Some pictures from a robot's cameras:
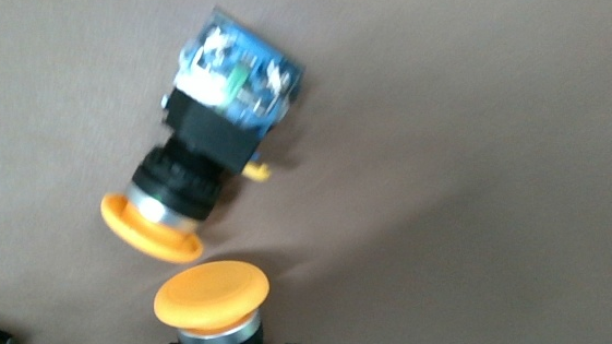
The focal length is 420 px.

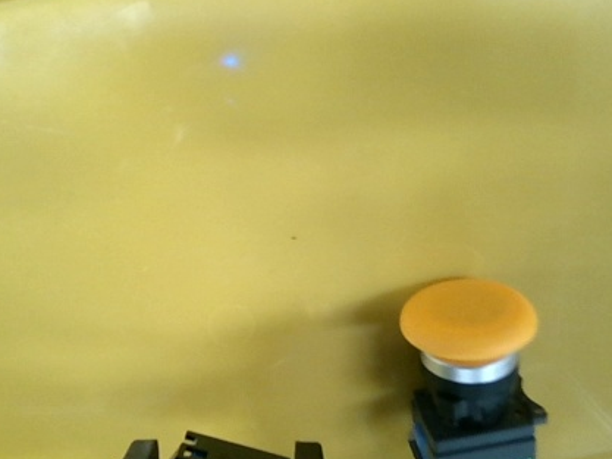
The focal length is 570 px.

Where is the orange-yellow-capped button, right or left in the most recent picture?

Right.

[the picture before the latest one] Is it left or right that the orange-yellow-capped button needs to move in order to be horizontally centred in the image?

Right.

